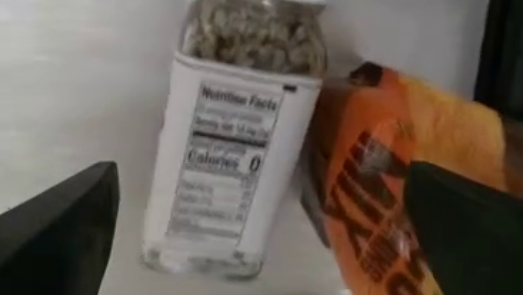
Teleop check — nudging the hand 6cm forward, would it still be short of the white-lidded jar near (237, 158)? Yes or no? no
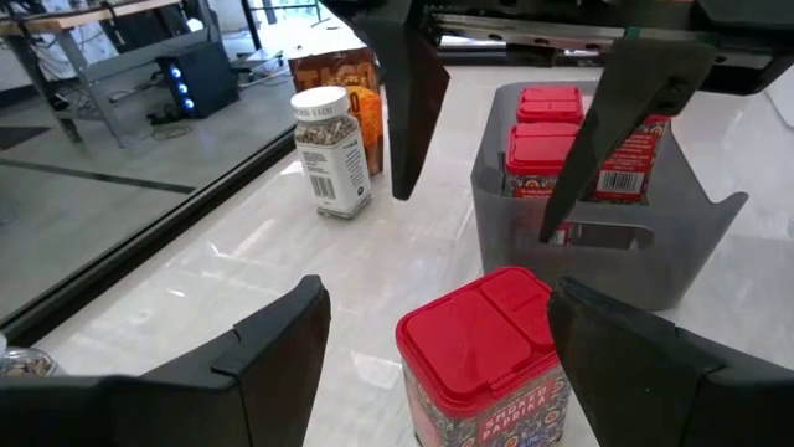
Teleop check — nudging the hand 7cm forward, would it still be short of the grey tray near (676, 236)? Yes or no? yes
